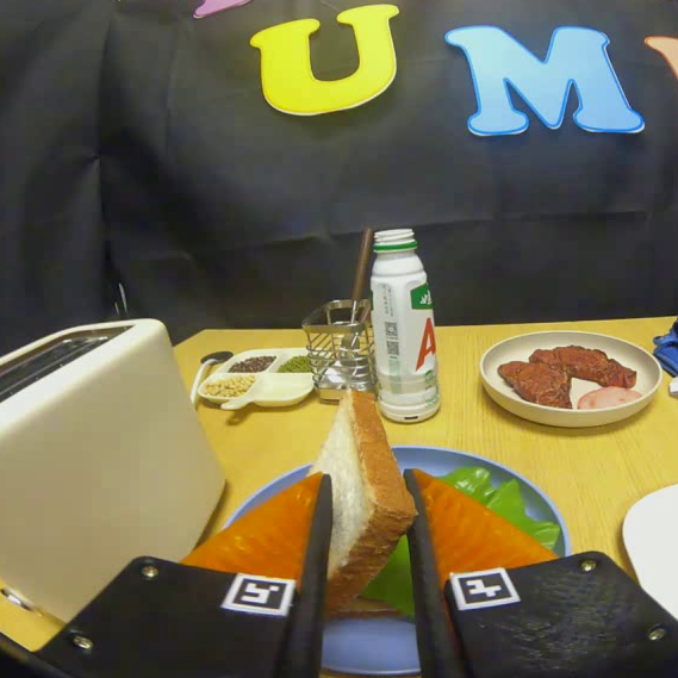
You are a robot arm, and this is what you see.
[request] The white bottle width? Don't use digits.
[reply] Six centimetres.
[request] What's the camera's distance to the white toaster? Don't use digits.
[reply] Fourteen centimetres.
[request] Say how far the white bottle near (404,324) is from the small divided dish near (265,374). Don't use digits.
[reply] Twenty-four centimetres.
